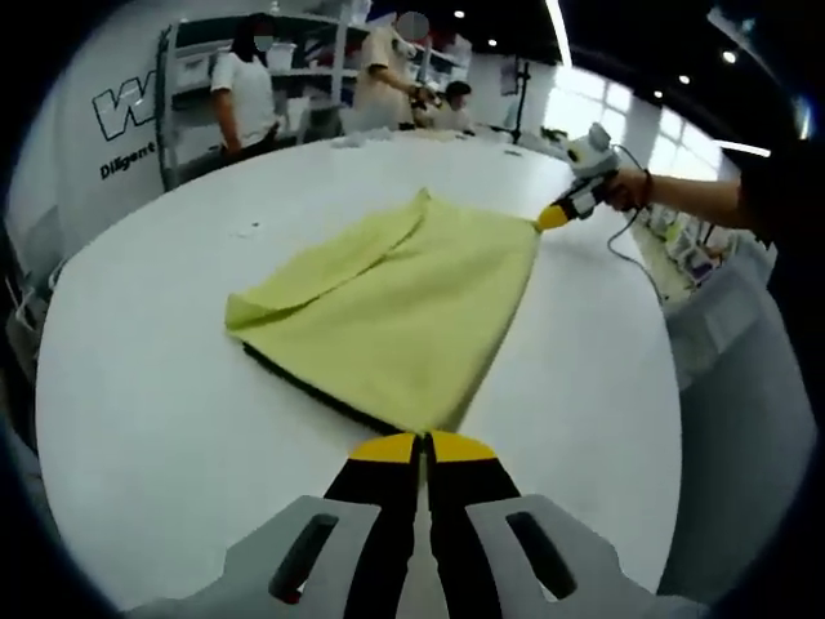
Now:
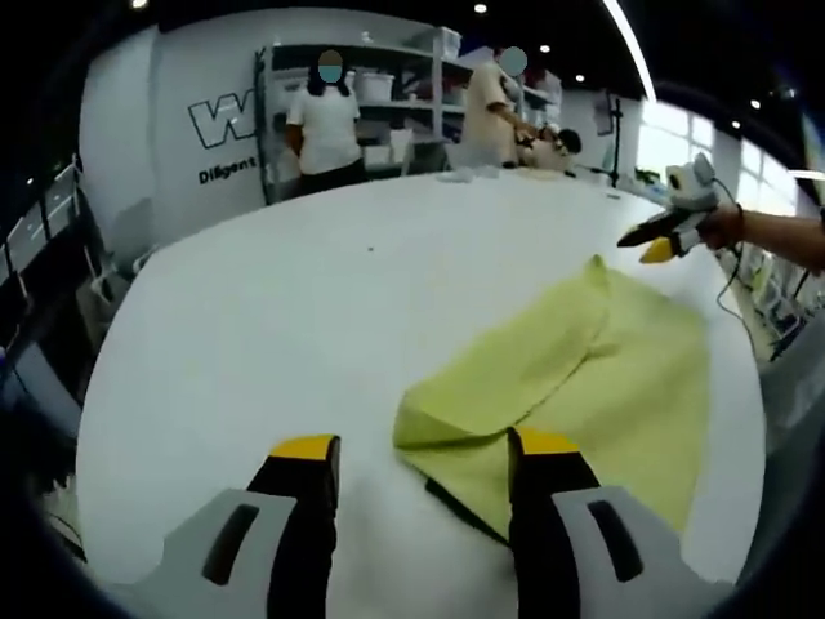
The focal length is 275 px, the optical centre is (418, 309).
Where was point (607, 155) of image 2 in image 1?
[510, 114]
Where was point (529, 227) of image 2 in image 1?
[413, 186]
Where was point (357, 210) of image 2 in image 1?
[248, 186]
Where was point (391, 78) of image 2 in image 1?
[293, 46]
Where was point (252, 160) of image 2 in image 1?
[150, 146]
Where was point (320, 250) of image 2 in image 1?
[212, 232]
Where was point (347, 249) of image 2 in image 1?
[236, 227]
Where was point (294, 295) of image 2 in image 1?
[190, 280]
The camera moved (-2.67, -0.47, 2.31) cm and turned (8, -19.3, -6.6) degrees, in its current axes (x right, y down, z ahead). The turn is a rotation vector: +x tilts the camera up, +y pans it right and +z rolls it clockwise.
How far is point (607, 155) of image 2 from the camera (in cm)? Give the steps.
Same point in image 1: (510, 114)
Lens distortion: too large to triangulate
Depth by eye ≈ 145.9 cm
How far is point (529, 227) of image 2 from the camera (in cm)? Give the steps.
Same point in image 1: (413, 186)
Lens distortion: too large to triangulate
Depth by eye ≈ 47.9 cm
